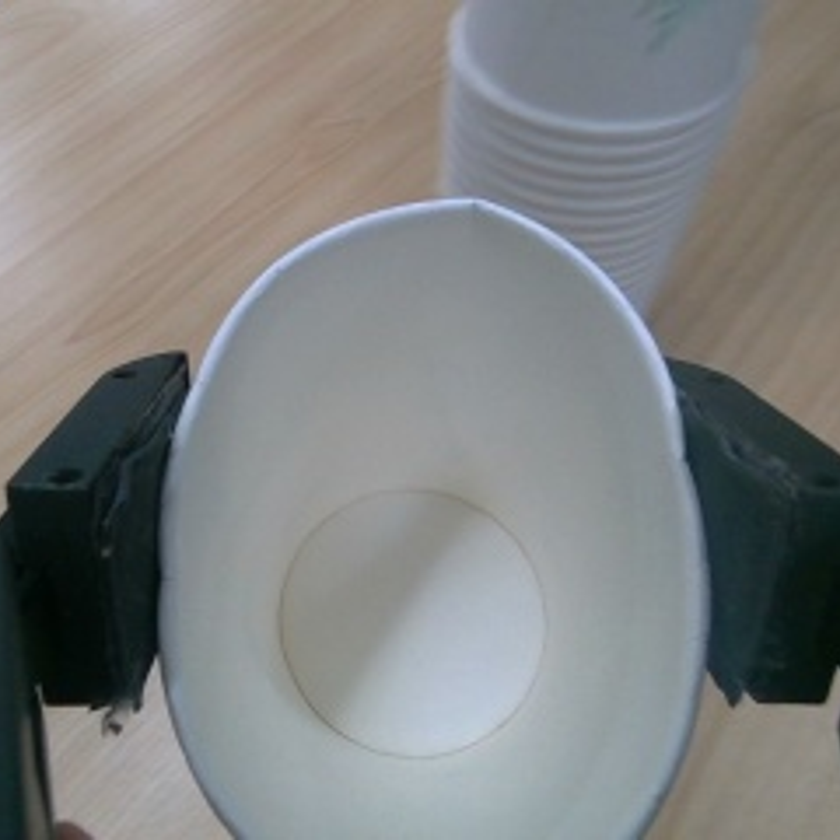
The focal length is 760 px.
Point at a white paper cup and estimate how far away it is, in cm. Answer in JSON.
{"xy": [439, 610], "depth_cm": 12.5}
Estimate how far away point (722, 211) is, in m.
0.287
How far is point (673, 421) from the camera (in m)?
0.092
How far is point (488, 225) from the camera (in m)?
0.099
